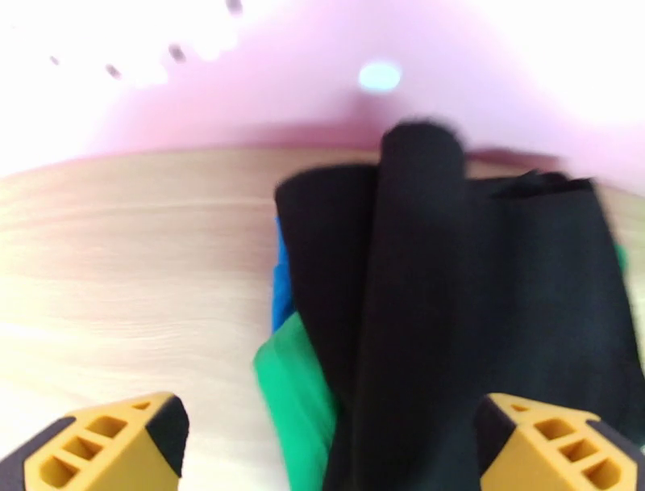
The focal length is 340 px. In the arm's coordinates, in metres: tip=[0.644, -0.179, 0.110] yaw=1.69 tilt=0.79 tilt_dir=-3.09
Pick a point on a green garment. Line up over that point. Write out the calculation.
Green garment: at (294, 388)
Going straight down, the gripper lands at: (326, 403)
Error right in the image ≈ -0.012 m
Error up in the image ≈ 0.007 m
Image right, in the arm's axes = (cos(yaw), sin(yaw)) = (cos(1.69), sin(1.69)) = (-0.119, 0.993)
Image up, in the arm's axes = (-sin(yaw), cos(yaw)) = (-0.993, -0.119)
Move = error right × image right + error up × image up = -0.012 × (-0.119, 0.993) + 0.007 × (-0.993, -0.119) = (-0.006, -0.013) m
New position = tip + move = (0.644, -0.179) + (-0.006, -0.013) = (0.638, -0.192) m
Length of the move = √((-0.006)² + (-0.013)²) = 0.014 m
Lined up before the move (within 0.02 m)? 0.014 < 0.02, so yes
